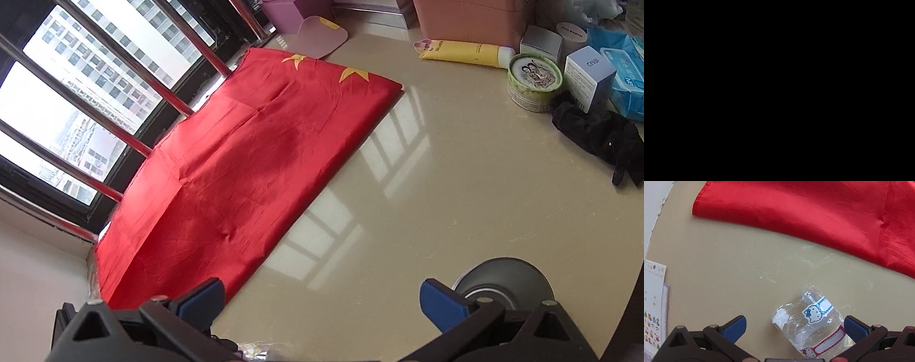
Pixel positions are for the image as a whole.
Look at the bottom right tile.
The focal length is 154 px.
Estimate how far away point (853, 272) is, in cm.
21.9
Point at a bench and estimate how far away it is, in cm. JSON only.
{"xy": [724, 273], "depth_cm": 20.5}
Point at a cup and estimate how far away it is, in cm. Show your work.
Location: (811, 325)
Opposite edges: (793, 346), (835, 308)
Size in pixels = √((835 - 793)² + (346 - 308)²) = 57 px
True size ≈ 6.0 cm
Distance from the camera = focal length · true size / size in pixels = 154 · 6.0 / 57 = 16.2 cm
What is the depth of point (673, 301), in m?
0.195
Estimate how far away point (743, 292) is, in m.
0.206
